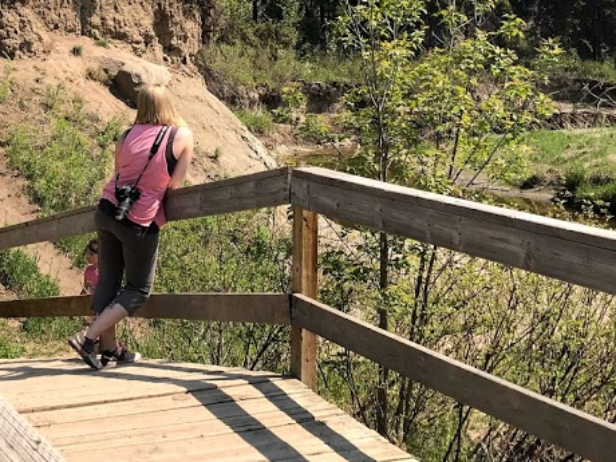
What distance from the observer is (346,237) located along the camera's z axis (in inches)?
339

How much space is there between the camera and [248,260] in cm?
1261

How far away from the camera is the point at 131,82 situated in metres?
23.3

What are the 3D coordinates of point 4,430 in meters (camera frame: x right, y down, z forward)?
(-0.40, 0.26, 1.46)

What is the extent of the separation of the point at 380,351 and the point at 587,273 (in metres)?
1.26

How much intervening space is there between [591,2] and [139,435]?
54724mm

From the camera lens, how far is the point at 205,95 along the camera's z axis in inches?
1020

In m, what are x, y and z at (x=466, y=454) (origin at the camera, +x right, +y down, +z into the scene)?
(0.89, 1.26, 6.47)

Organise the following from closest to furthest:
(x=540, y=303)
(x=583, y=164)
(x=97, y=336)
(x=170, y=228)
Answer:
(x=97, y=336) → (x=540, y=303) → (x=170, y=228) → (x=583, y=164)

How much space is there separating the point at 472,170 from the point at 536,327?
296 cm

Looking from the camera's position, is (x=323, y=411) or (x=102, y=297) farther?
(x=102, y=297)

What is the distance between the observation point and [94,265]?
318 inches

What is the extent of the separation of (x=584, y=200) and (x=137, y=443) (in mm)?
6192

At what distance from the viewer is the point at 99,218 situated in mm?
5811

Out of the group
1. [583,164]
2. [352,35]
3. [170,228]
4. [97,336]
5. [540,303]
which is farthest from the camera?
[583,164]

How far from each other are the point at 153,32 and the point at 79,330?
16.0 meters

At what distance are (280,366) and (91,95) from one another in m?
14.2

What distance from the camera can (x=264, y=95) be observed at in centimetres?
3315

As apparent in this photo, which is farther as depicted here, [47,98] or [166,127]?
[47,98]

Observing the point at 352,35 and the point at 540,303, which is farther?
the point at 352,35

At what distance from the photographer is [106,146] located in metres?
19.9

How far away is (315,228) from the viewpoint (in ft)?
16.1

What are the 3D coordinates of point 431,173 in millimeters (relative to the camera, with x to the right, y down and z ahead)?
(991, -467, 8923)
